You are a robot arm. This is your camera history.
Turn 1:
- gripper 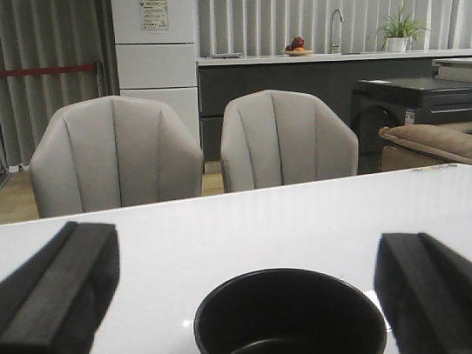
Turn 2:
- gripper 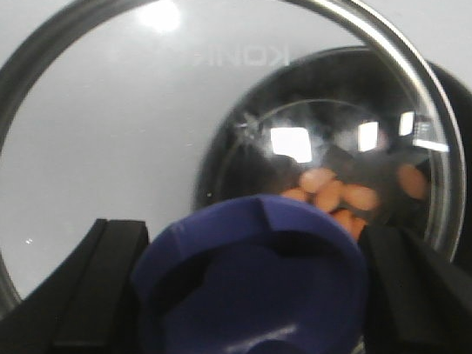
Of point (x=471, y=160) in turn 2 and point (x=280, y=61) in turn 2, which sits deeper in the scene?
Point (x=280, y=61) in turn 2

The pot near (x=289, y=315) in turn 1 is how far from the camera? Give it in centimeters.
46.9 cm

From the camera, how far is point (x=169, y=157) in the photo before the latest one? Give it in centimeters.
131.9 cm

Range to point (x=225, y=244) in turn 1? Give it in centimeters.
72.1 cm

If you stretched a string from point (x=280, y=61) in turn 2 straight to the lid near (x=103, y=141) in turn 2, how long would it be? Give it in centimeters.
14.2 cm

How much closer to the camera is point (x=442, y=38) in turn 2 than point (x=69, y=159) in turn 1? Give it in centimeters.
93.1 cm

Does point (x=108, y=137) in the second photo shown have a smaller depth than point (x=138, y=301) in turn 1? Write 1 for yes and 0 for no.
1

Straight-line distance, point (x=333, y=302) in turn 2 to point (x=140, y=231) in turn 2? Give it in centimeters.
4.9 cm

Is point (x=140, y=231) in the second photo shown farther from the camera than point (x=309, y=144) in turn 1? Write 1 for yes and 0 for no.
0

